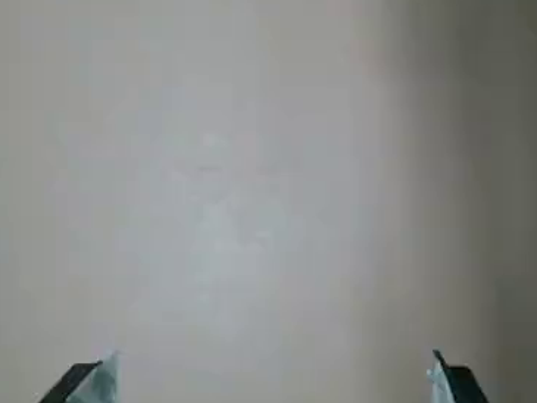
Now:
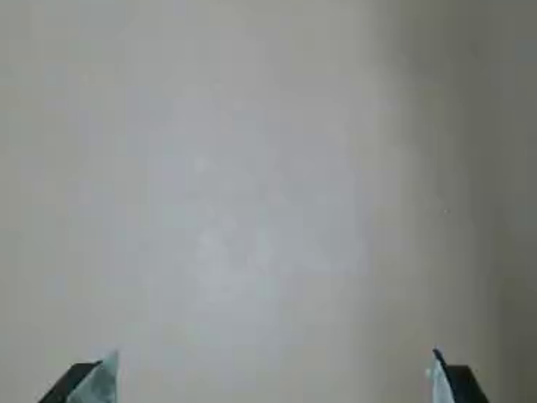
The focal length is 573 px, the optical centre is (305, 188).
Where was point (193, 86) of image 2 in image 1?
[201, 79]
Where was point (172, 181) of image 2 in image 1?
[178, 172]
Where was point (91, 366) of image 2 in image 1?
on the gripper
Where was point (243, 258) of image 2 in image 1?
[245, 249]
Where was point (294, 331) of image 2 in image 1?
[294, 323]
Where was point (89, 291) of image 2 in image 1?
[91, 280]
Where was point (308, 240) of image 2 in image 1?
[310, 233]
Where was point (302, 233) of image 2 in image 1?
[304, 226]
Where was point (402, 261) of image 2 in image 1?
[401, 255]
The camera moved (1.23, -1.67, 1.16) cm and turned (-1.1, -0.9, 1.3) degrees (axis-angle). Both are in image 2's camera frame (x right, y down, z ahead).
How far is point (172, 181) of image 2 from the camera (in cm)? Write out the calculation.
In image 1: (178, 172)
Lens distortion: small
Without the rotation = (178, 172) rotated by (1.1, 0.9, -1.3) degrees = (187, 164)
Shift in y = 164 - 181 = -17 px
Pixels from centre = 164 - 188 = -24 px
Depth = (focal length * move down - pixels from centre * move ahead) / shift = (573 * (-1.67) - (-24) * 1.16) / (-17) = (-956.91 - (-27.84)) / (-17) = -929.07 / (-17) = 54.7 cm
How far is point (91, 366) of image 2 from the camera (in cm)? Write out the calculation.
In image 1: it moves with the camera, so can't triangulate
Depth ~ 13.7 cm
